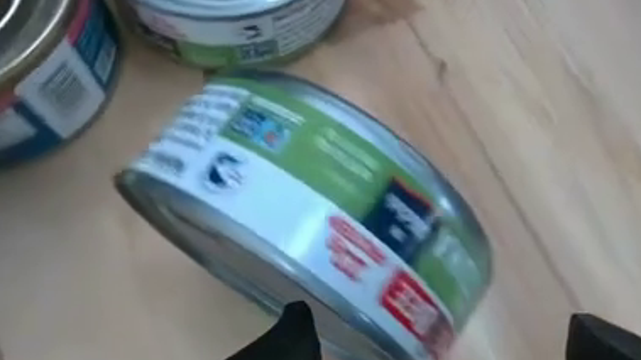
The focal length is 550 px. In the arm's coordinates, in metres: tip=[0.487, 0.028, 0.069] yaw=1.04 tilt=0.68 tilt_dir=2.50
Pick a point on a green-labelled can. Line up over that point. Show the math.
Green-labelled can: pixel (308, 229)
Going straight down, the gripper lands at: (453, 332)
Gap right in the picture ≈ -0.028 m
Gap up in the picture ≈ 0.014 m
Picture right, in the arm's axes = (cos(yaw), sin(yaw)) = (cos(1.04), sin(1.04)) = (0.506, 0.862)
Picture up, in the arm's axes = (-sin(yaw), cos(yaw)) = (-0.862, 0.506)
Move = gap right * picture right + gap up * picture up = -0.028 * (0.506, 0.862) + 0.014 * (-0.862, 0.506) = (-0.026, -0.017) m
New position = tip + move = (0.487, 0.028) + (-0.026, -0.017) = (0.461, 0.011) m
Distance to move = sqrt((-0.026)^2 + (-0.017)^2) = 0.031 m
Lined up already (within 0.02 m)? 0.031 >= 0.02, so no
